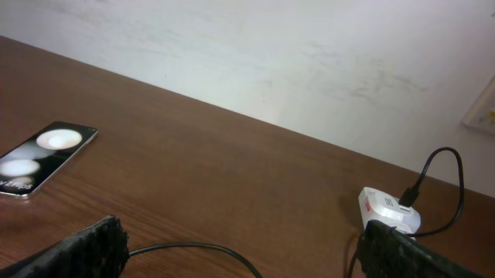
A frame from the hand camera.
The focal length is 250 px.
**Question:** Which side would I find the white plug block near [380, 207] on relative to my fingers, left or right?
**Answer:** I'm going with right.

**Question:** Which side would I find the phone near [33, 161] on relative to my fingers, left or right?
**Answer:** I'm going with left.

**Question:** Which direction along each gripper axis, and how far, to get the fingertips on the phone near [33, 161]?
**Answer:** In the end effector's own frame, reaching the phone near [33, 161] takes a move of 28.0 cm to the left, 9.3 cm down and 21.1 cm forward.

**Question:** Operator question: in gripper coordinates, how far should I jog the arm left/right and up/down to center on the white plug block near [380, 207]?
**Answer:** The sideways and vertical offset from the gripper's axis to the white plug block near [380, 207] is 18.2 cm to the right and 15.4 cm down.

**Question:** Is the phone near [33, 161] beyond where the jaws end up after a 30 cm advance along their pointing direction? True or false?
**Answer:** False.

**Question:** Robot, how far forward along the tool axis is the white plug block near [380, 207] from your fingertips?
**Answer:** The white plug block near [380, 207] is 19.7 cm ahead.

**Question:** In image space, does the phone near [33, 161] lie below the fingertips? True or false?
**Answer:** False.

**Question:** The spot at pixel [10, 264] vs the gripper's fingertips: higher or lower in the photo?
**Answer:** The spot at pixel [10, 264] is lower in the photo.

